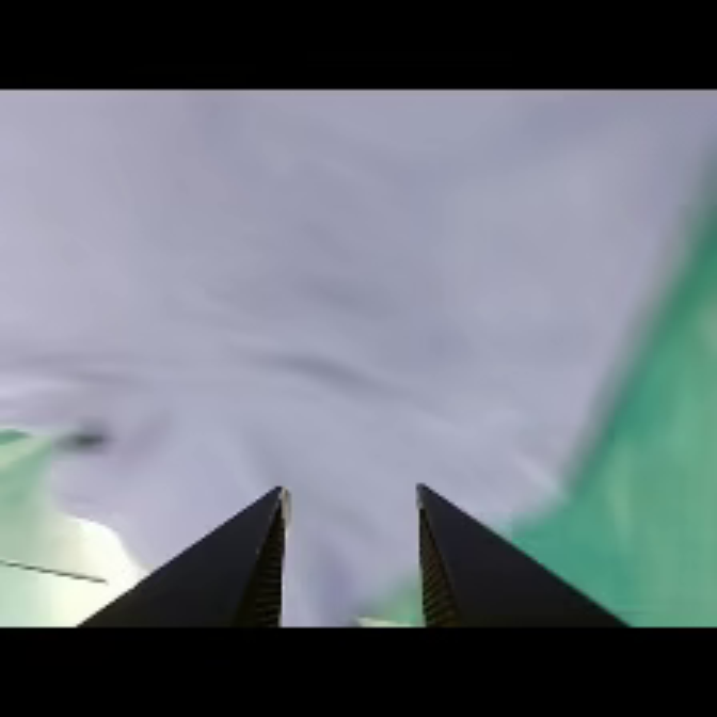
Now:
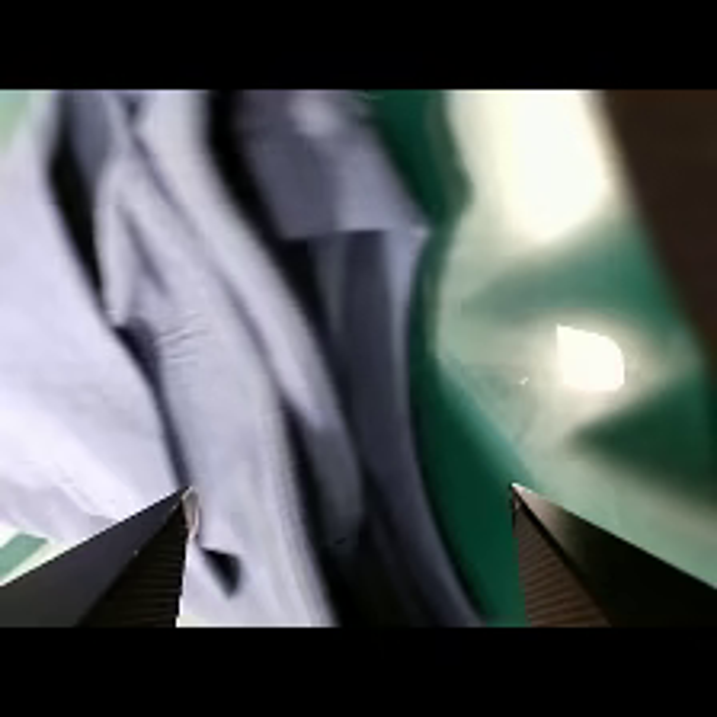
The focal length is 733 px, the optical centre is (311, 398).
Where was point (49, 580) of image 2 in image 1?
on the gripper
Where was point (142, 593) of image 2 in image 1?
on the gripper
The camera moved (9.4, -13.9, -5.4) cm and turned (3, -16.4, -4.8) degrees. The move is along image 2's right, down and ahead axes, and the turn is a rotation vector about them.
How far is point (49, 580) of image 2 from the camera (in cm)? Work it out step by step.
Same point in image 1: it moves with the camera, so can't triangulate
Depth by eye ~ 11.9 cm
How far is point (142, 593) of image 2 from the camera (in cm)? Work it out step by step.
Same point in image 1: it moves with the camera, so can't triangulate
Depth by eye ~ 13.7 cm
